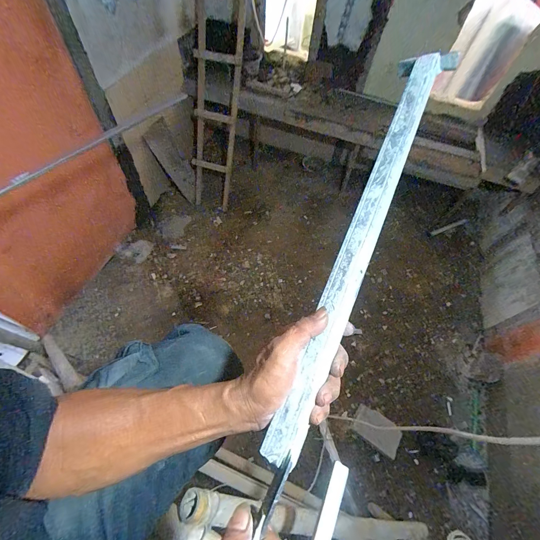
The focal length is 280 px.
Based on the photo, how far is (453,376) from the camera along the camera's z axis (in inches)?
88.14

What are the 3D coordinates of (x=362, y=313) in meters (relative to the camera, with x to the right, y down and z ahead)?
(0.821, 0.389, 2.494)

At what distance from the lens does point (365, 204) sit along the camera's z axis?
0.33m

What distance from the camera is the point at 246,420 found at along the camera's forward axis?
0.885 feet

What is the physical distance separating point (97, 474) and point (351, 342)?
7.557 feet

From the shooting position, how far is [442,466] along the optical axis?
72.22 inches

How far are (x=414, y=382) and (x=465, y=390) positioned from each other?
0.37 meters

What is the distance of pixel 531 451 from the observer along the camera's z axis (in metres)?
1.72

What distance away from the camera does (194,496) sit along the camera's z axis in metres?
0.52

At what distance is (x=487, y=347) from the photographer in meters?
2.27

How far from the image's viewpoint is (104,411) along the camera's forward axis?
0.890 ft

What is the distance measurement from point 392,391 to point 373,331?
1.573 ft

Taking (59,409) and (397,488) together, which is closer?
(59,409)

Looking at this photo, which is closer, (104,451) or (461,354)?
(104,451)

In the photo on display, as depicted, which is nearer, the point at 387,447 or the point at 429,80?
the point at 429,80

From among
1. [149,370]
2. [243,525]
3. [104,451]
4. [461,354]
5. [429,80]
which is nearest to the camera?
[243,525]

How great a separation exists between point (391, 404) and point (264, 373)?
2186 mm

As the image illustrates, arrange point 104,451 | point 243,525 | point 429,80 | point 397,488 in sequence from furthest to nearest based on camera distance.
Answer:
point 397,488 > point 429,80 > point 104,451 > point 243,525

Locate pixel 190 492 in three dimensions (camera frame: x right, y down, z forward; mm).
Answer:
(-147, 412, 525)

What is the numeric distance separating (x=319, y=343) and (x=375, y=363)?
2252 mm

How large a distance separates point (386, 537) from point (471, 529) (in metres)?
0.99

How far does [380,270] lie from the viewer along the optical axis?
9.123 ft

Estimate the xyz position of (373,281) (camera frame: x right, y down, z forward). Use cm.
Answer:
(97.4, 11.0, 266.1)
